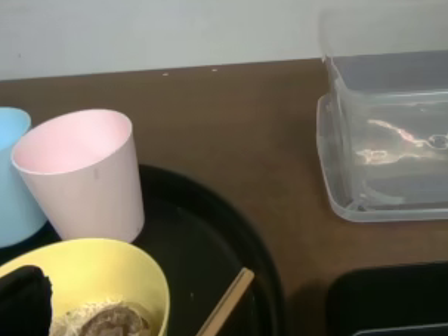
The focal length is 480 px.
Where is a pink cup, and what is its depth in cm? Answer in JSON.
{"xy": [65, 182], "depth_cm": 28.8}
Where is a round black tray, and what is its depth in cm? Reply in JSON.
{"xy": [197, 237], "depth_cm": 33.8}
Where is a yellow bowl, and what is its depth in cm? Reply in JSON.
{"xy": [98, 271], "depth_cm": 28.4}
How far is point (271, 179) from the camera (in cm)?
40.1
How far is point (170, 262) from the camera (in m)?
0.321
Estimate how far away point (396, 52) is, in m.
0.631
